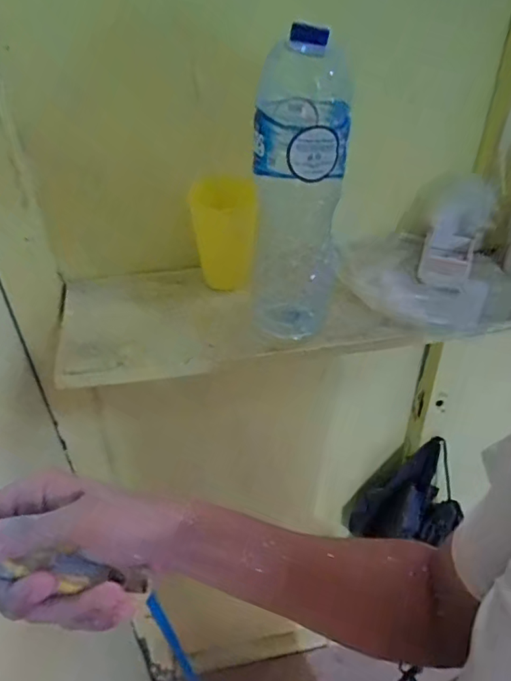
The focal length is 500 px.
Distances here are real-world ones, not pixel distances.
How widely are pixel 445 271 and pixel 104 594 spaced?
0.512 metres

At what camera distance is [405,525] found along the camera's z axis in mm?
1030

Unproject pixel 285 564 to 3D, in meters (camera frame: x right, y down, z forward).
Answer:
(0.021, 0.157, 0.351)

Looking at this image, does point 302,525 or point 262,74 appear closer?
point 262,74

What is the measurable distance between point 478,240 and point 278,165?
1.160 ft

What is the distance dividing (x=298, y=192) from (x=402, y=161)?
22.6cm

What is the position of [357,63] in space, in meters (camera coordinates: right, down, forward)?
(0.075, -0.206, 0.373)

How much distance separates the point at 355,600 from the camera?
36.4cm

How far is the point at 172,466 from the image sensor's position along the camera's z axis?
1.119 meters

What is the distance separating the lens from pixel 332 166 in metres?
0.429

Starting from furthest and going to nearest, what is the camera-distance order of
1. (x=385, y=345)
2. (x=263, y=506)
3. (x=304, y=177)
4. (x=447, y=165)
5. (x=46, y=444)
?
(x=263, y=506), (x=46, y=444), (x=447, y=165), (x=385, y=345), (x=304, y=177)

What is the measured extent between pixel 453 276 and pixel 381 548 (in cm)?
35.5

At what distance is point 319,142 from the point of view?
41.1cm

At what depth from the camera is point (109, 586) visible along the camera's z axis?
0.958 feet

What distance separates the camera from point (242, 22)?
1.417 feet

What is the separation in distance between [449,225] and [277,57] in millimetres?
318

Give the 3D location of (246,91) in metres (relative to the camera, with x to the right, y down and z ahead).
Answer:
(-0.010, -0.250, 0.506)

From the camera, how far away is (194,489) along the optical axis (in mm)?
1145

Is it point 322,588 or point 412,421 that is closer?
point 322,588

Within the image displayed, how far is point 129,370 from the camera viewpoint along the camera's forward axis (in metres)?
0.515

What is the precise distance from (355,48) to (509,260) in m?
0.447

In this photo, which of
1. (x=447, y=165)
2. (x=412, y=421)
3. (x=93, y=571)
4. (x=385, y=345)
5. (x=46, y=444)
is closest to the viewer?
(x=93, y=571)

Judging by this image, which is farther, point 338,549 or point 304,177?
point 304,177
